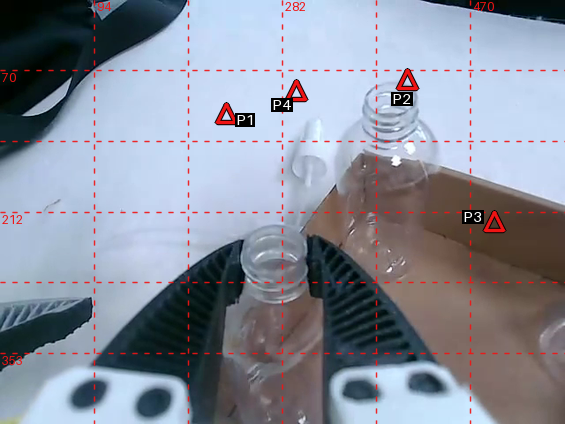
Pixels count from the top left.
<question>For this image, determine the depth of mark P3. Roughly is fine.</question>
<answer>208 millimetres</answer>
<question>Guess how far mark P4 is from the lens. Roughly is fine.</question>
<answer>360 millimetres</answer>
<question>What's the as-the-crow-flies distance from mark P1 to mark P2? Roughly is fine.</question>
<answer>158 millimetres</answer>
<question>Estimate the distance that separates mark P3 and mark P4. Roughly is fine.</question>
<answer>212 millimetres</answer>
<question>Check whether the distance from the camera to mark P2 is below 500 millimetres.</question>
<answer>Yes</answer>
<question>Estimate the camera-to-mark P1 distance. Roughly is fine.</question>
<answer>362 millimetres</answer>
